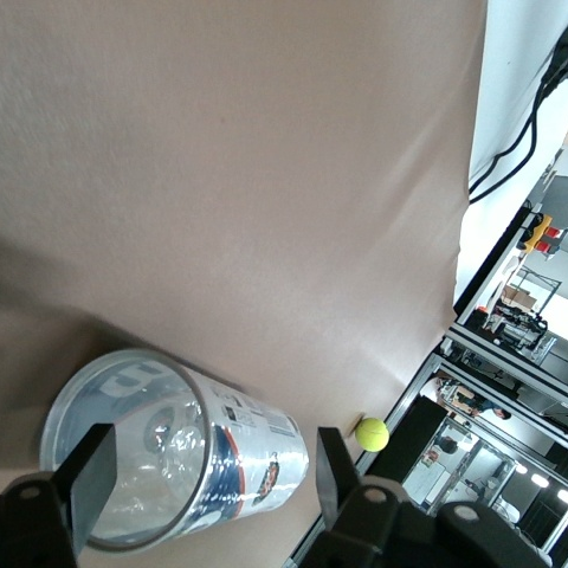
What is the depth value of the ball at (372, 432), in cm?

92.4 cm

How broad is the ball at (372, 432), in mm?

66 mm

